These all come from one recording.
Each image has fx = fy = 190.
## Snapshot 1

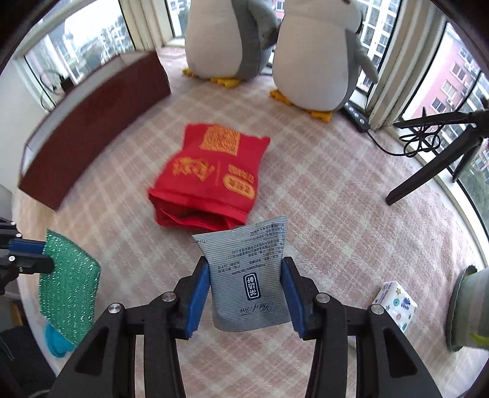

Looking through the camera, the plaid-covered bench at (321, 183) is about 22.3 centimetres away.
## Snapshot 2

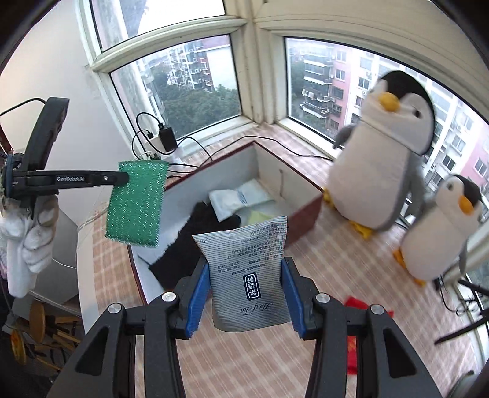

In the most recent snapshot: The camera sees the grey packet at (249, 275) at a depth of 10.9 centimetres.
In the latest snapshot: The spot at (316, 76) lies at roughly 37.7 centimetres from the camera.
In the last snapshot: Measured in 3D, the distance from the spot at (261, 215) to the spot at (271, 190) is 7.8 centimetres.
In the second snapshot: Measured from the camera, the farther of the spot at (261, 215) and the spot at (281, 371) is the spot at (261, 215).
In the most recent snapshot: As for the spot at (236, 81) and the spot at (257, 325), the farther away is the spot at (236, 81).
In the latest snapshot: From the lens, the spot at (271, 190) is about 41.6 centimetres away.
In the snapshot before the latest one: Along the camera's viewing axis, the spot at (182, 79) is 32.9 centimetres out.
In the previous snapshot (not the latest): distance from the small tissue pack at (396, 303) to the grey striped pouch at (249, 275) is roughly 17.5 centimetres
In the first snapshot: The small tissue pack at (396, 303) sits 13.9 centimetres from the camera.
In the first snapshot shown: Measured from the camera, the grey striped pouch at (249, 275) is 11.9 centimetres away.
